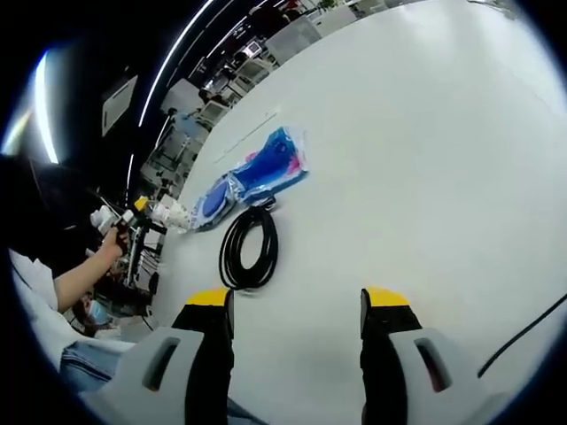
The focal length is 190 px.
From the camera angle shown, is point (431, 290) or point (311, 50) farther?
point (311, 50)

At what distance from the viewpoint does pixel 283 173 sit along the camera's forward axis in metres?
0.257

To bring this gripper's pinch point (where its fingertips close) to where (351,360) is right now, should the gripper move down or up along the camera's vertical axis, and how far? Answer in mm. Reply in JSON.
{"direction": "down", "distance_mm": 60}

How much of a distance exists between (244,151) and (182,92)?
18.443 ft

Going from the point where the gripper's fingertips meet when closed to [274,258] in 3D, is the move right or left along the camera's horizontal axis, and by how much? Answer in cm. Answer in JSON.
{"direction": "left", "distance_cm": 3.2}

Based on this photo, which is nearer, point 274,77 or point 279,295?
point 279,295

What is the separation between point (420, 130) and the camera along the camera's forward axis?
0.143 metres

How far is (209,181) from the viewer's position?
534 mm

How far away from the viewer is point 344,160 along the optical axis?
0.197 m

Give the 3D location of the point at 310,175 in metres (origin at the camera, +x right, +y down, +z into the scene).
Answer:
(0.021, -0.039, 0.225)

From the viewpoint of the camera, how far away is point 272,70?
2.164 meters

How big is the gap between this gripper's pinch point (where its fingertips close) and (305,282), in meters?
0.039

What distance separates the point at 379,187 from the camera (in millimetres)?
155

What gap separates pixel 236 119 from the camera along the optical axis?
2.318 feet

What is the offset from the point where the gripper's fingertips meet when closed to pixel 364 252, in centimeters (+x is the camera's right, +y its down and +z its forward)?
(4.6, -1.9, 1.2)

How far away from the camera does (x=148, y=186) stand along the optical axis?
4.175 meters

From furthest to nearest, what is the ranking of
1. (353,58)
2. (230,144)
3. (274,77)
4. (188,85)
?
1. (188,85)
2. (274,77)
3. (230,144)
4. (353,58)

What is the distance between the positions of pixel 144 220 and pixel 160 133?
4946mm

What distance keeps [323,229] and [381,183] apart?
0.228 ft

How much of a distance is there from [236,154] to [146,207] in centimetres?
29.9

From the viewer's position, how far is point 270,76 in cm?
75.1

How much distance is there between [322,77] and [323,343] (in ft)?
1.537

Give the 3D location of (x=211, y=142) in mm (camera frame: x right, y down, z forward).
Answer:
(-434, -349, 885)

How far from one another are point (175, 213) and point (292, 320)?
0.418 m

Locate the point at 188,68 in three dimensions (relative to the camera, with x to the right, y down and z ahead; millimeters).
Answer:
(-3030, -4029, 3633)

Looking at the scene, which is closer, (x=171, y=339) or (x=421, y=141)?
(x=171, y=339)

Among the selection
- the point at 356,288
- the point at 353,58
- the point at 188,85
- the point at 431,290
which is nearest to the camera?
the point at 431,290
